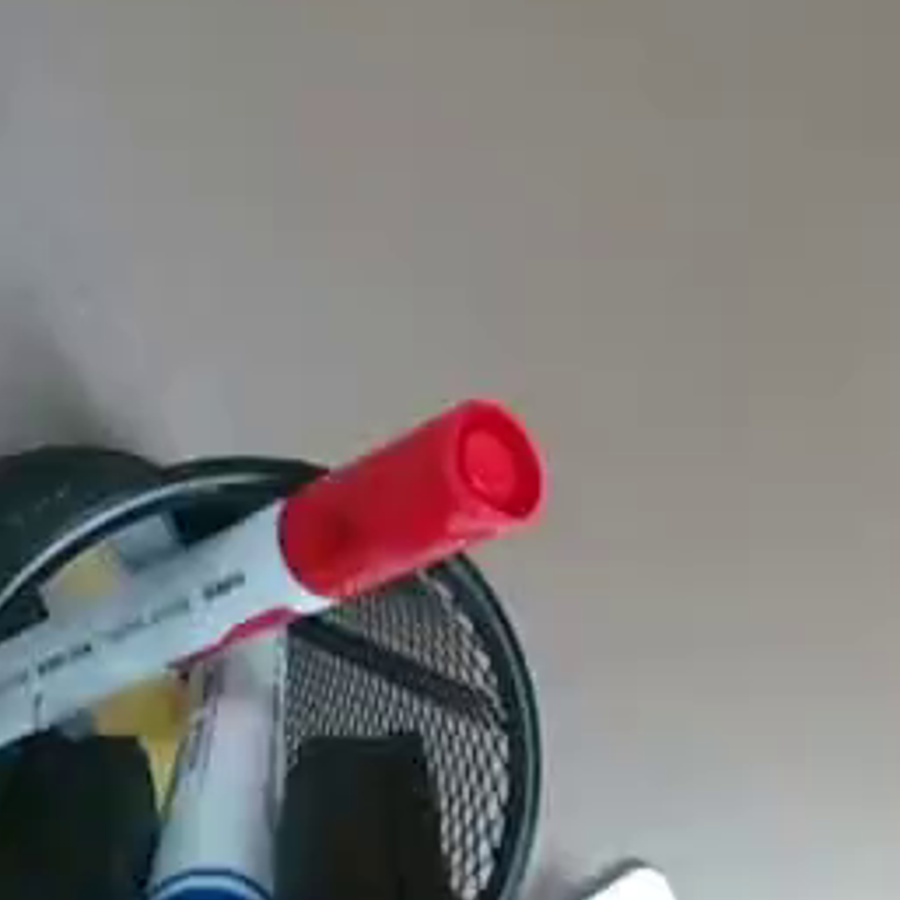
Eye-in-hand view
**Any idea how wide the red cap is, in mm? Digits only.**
14

